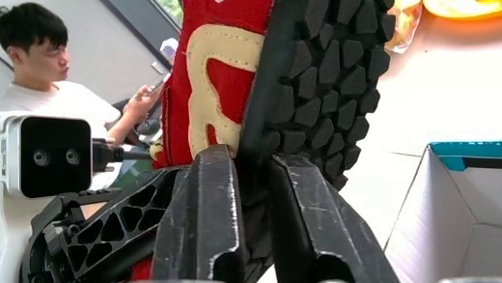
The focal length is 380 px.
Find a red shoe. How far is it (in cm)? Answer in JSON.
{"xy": [280, 62], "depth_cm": 10.1}
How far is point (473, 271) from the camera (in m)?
0.26
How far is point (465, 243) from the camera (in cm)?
27.5
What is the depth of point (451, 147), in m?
0.25
